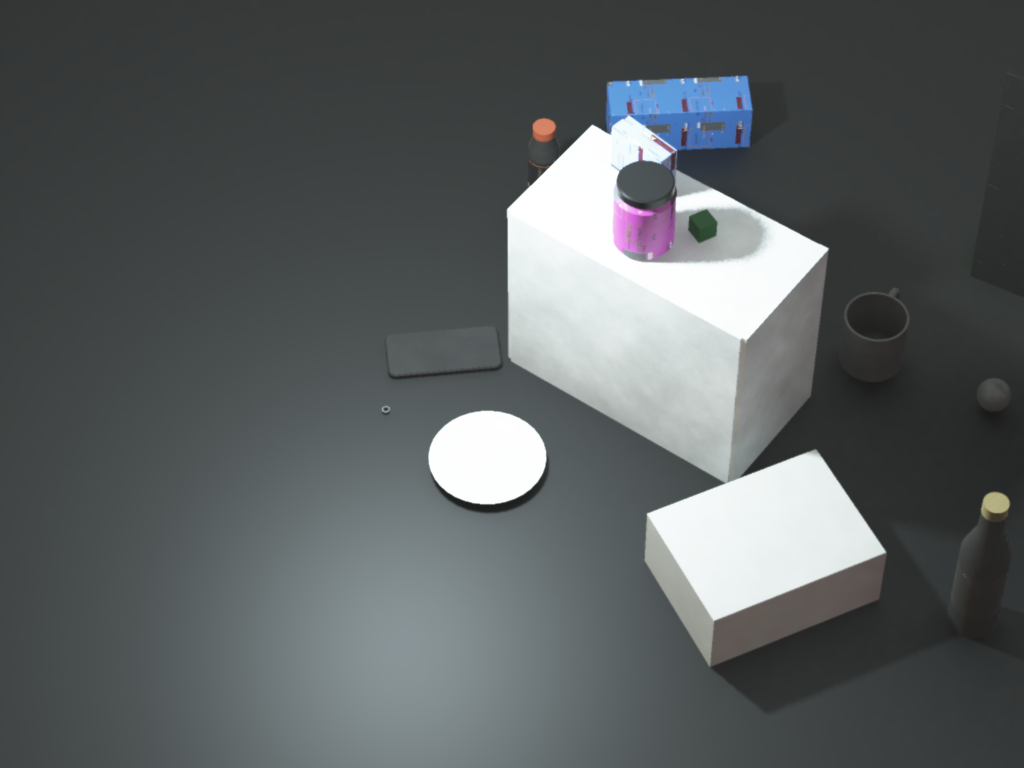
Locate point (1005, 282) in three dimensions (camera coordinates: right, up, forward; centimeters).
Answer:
(62.7, 12.9, 367.1)

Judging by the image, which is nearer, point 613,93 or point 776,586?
point 776,586

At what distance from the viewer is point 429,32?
4.128 meters

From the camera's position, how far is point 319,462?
3.637 meters

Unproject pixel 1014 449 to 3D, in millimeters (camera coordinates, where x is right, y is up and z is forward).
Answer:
(634, -83, 3647)

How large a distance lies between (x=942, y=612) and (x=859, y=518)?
0.158m

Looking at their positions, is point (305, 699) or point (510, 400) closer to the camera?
point (305, 699)

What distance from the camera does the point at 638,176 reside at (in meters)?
3.420

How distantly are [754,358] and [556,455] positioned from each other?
0.326m

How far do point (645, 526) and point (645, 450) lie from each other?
0.119 meters

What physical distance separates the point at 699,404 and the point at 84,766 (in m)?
0.857

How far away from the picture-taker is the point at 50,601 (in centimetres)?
350.4

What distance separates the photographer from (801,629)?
11.387 feet

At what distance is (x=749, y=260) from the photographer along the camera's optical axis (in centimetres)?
347.4

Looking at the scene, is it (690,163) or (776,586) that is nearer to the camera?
(776,586)

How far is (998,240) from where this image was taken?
142.67 inches

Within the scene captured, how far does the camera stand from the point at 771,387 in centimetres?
355.5
